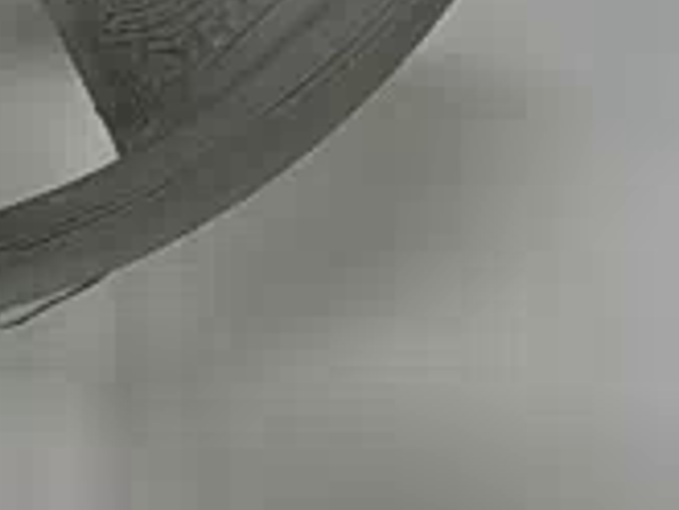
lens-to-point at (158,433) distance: 11.2 in
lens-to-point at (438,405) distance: 12.4 in
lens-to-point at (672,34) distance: 13.8 in
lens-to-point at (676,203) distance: 13.7 in
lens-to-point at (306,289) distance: 11.9 in
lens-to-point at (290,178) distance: 11.9 in
